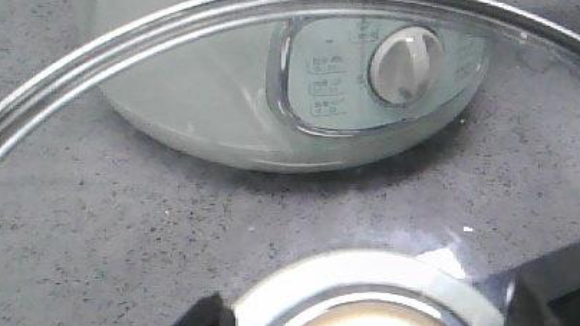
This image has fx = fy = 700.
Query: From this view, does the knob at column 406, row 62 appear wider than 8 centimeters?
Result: no
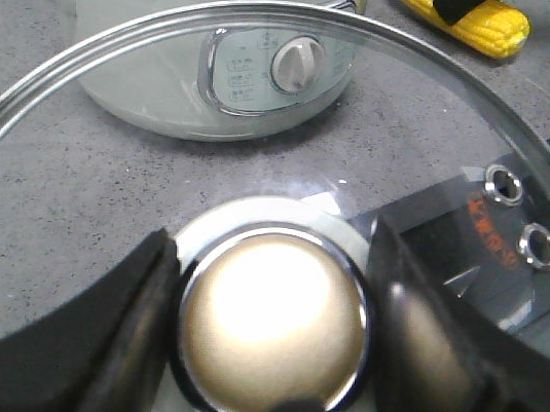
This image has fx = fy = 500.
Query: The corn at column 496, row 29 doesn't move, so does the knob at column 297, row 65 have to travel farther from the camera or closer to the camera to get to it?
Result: farther
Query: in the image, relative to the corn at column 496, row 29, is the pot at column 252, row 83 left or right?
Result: left
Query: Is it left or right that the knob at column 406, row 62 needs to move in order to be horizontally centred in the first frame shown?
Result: left
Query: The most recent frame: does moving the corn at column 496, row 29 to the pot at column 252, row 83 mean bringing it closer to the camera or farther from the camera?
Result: closer
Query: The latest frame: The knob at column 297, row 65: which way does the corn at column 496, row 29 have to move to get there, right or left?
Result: left
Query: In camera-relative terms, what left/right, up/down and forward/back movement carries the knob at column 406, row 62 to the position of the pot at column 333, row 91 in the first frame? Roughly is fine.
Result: 3 centimeters to the left, 1 centimeter down and 0 centimeters forward
